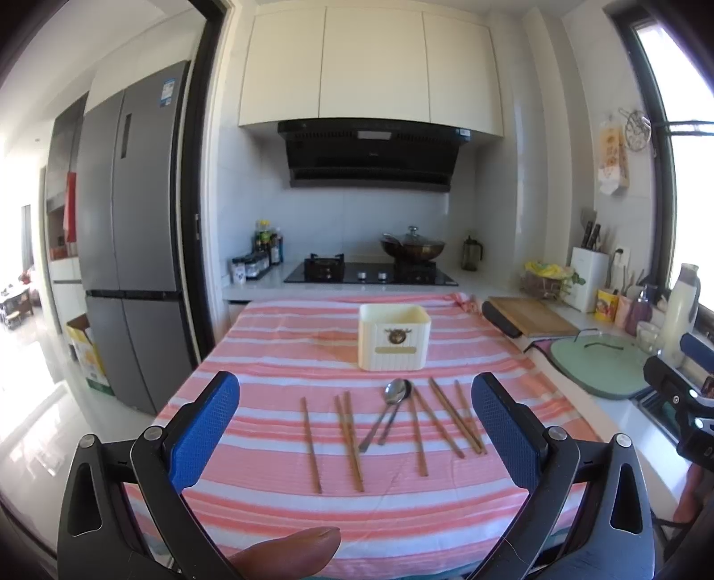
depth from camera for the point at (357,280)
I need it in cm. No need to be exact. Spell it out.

one hundred eighteen centimetres

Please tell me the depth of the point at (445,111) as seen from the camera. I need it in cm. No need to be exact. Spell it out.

one hundred one centimetres

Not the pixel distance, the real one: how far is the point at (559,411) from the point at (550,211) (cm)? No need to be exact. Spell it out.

ninety-eight centimetres

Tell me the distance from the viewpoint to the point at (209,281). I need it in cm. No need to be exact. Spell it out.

ninety-eight centimetres

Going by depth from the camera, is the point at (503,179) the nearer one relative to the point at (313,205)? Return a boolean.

true

